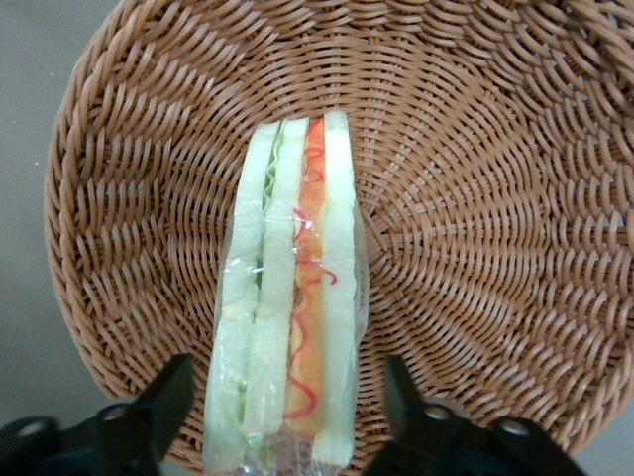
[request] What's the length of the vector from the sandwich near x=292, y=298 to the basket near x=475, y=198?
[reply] 4.8 inches
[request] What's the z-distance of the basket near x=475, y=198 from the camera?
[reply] 8.0 inches
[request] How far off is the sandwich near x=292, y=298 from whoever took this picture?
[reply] 5.3 inches
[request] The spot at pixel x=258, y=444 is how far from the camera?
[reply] 4.5 inches
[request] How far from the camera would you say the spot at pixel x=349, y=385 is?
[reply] 5.0 inches
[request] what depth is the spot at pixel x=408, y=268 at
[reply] 8.5 inches
